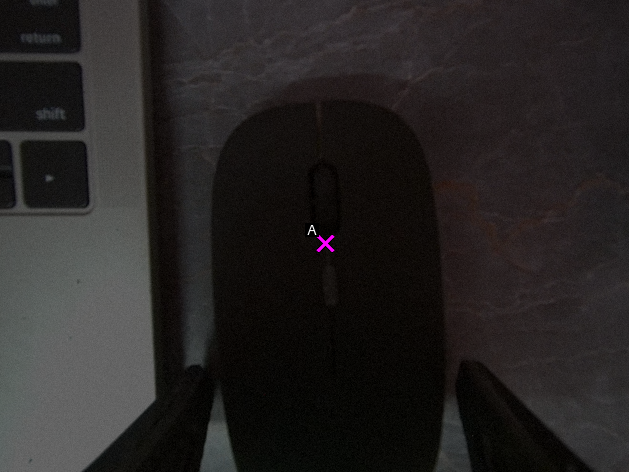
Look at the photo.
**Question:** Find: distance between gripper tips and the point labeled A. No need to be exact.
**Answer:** 4 cm

